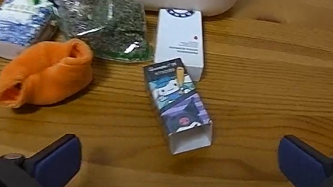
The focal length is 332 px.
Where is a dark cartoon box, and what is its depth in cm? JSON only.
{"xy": [180, 106], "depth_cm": 17.5}
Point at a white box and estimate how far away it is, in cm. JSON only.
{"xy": [180, 39], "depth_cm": 22.7}
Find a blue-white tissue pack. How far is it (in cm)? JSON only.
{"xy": [19, 26], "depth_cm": 21.3}
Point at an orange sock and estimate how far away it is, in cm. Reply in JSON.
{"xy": [45, 75], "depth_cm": 18.5}
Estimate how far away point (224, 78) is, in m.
0.225
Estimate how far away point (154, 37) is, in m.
0.249
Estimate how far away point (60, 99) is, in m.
0.193
